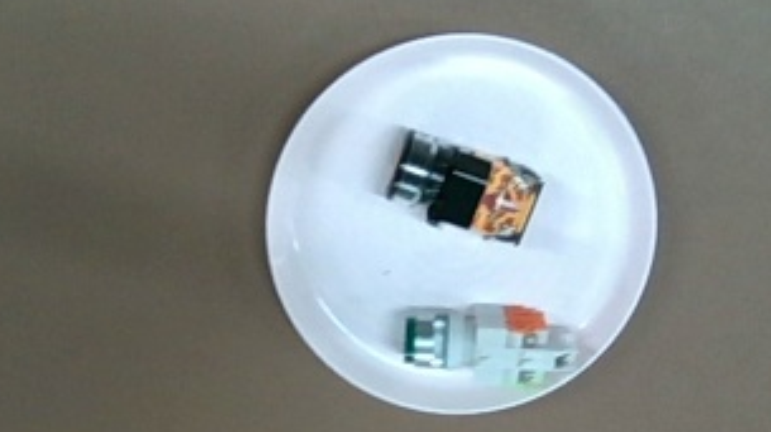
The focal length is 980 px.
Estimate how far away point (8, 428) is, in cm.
53.9
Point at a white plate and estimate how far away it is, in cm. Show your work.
Location: (357, 256)
Edge pixels: (325, 360), (598, 87)
Size in the image = √((598 - 325)² + (360 - 87)²) = 386 px
Actual size ≈ 18.4 cm
Depth = focal length · actual size / size in the image = 980 · 18.4 / 386 = 46.7 cm
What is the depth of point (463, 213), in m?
0.448
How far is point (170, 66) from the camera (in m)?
0.463
